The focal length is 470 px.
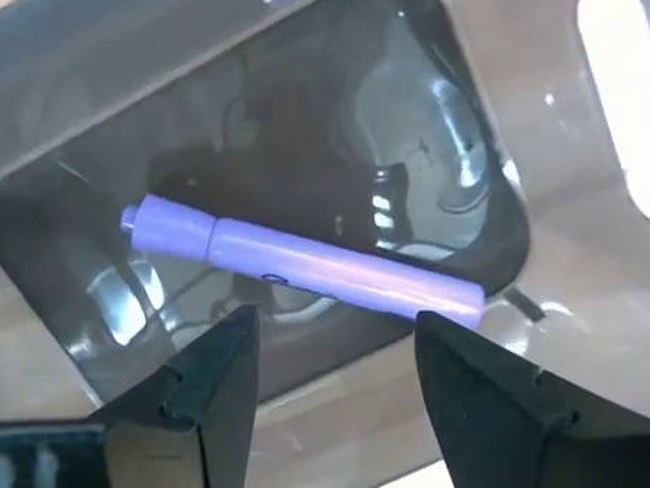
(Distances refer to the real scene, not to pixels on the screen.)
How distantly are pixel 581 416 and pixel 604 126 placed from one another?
0.139 meters

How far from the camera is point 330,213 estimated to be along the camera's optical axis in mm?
169

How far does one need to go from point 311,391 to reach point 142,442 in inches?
5.94

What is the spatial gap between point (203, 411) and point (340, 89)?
0.123 m

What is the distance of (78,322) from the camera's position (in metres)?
0.172

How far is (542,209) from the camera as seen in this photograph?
17.5 cm

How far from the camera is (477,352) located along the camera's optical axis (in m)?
0.084

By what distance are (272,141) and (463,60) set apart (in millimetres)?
69

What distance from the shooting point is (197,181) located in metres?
0.161

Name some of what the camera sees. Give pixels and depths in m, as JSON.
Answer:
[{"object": "purple marker", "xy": [304, 258], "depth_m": 0.156}]

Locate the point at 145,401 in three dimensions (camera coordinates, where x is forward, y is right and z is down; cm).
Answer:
(6.2, -2.5, 2.2)

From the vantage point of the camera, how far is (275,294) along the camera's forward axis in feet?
0.575

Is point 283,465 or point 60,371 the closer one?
point 60,371

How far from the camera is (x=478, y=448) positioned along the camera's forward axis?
0.079 m

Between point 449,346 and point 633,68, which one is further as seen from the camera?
point 633,68

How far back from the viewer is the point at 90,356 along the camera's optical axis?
0.578ft

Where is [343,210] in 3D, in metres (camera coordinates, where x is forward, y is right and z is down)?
(0.169, 0.006, -0.012)

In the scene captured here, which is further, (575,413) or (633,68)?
(633,68)
